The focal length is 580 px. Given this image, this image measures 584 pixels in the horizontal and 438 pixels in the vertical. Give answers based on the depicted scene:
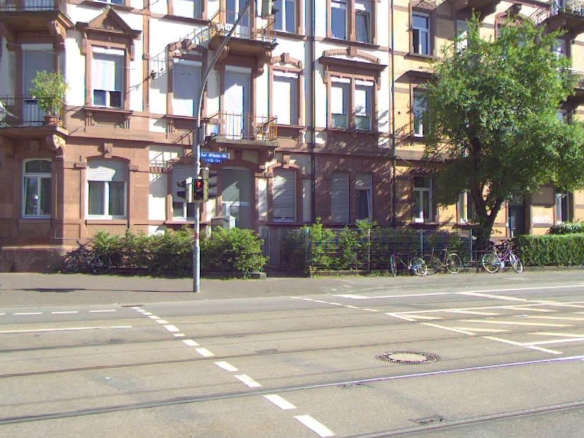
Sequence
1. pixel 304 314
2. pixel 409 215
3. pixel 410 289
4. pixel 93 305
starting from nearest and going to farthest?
1. pixel 304 314
2. pixel 93 305
3. pixel 410 289
4. pixel 409 215

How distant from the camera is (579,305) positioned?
39.7 ft

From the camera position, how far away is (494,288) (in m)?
15.2

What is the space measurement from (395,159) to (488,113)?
18.4ft

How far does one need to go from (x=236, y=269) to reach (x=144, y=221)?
4.50 meters

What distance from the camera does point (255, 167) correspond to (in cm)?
2248

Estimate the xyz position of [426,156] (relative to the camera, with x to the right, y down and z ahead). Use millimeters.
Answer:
(5914, -2671, 25894)

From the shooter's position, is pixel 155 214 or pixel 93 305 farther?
pixel 155 214

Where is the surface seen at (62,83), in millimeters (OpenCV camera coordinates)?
(-7672, -4345, 18799)

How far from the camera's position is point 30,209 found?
19.7m

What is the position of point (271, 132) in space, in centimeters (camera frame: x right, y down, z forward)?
(-83, -323, 2237)

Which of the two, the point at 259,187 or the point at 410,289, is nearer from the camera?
the point at 410,289

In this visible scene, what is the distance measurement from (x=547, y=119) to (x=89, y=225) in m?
16.0

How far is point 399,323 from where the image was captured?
31.0 feet

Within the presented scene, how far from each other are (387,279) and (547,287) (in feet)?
13.9

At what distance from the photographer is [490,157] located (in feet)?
71.6

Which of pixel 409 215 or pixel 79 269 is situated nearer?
pixel 79 269

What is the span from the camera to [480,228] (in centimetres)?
2247

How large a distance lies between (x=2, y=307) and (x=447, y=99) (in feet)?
50.4

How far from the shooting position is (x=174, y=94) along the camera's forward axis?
21.2m

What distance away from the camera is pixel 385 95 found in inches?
994

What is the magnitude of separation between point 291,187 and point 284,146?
1.62m

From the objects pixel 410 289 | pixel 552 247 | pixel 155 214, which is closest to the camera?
pixel 410 289
